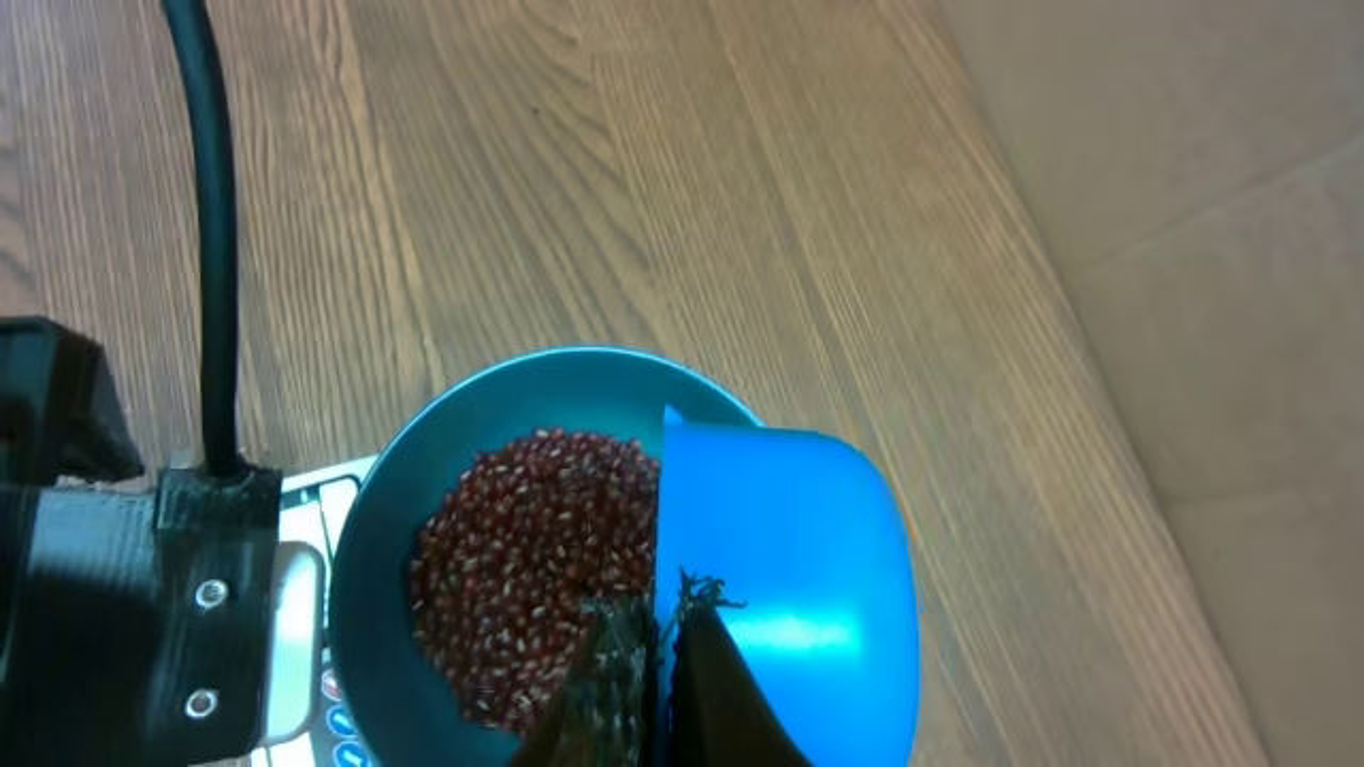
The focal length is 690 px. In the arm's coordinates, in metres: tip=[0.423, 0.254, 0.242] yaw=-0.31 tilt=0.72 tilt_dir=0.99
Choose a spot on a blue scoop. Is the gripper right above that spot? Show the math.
Blue scoop: at (800, 576)
Going straight down, the gripper lands at: (566, 588)
Gap right in the picture ≈ 0.018 m
Gap up in the picture ≈ 0.008 m
Picture right, in the arm's axes = (cos(yaw), sin(yaw)) = (cos(-0.31), sin(-0.31)) = (0.952, -0.305)
Picture up, in the arm's axes = (-sin(yaw), cos(yaw)) = (0.305, 0.952)
Move = gap right × picture right + gap up × picture up = 0.018 × (0.952, -0.305) + 0.008 × (0.305, 0.952) = (0.020, 0.002) m
Goal = tip + move = (0.423, 0.254) + (0.020, 0.002) = (0.443, 0.256) m
Length of the move = √(0.020² + 0.002²) = 0.02010 m
Lined up (within 0.02 m)? 0.02010 ≥ 0.02, so no
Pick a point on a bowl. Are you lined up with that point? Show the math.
Bowl: at (408, 501)
Going straight down, the gripper lands at: (566, 588)
Gap right in the picture ≈ -0.060 m
Gap up in the picture ≈ 0.031 m
Picture right, in the arm's axes = (cos(yaw), sin(yaw)) = (cos(-0.31), sin(-0.31)) = (0.952, -0.305)
Picture up, in the arm's axes = (-sin(yaw), cos(yaw)) = (0.305, 0.952)
Move = gap right × picture right + gap up × picture up = -0.060 × (0.952, -0.305) + 0.031 × (0.305, 0.952) = (-0.048, 0.048) m
Goal = tip + move = (0.423, 0.254) + (-0.048, 0.048) = (0.375, 0.302) m
Length of the move = √((-0.048)² + 0.048²) = 0.068 m
Lined up (within 0.02 m)? 0.068 ≥ 0.02, so no
